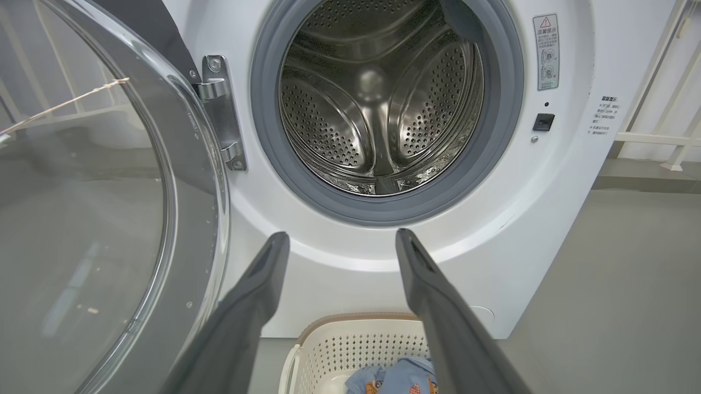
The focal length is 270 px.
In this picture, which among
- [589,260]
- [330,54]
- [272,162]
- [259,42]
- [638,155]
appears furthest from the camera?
[638,155]

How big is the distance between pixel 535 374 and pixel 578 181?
38.2 cm

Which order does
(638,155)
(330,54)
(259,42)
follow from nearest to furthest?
(259,42) < (330,54) < (638,155)

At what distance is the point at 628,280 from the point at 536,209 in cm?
60.8

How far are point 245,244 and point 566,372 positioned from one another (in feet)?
2.05

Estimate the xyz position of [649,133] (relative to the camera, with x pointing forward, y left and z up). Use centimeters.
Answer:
(112.3, -132.5, 26.2)

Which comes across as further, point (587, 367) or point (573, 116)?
point (587, 367)

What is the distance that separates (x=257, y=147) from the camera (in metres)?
0.34

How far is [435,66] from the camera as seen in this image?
0.58 meters

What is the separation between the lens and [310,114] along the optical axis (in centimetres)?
64.5

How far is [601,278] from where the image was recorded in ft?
2.26

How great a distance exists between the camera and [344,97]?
0.63 m

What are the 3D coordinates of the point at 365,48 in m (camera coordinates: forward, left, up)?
(0.553, -0.032, 0.295)

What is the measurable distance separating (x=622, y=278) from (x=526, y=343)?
1.344 feet

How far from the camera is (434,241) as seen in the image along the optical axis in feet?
1.38

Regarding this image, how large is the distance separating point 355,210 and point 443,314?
1.068 feet

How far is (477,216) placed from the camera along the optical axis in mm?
396

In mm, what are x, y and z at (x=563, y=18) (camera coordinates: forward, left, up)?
(271, -226, 183)

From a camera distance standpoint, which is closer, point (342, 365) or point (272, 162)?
point (272, 162)

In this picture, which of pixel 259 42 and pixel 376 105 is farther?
pixel 376 105

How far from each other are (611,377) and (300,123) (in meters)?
0.82

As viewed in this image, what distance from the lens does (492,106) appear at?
330 millimetres

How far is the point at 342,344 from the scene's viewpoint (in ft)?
1.53
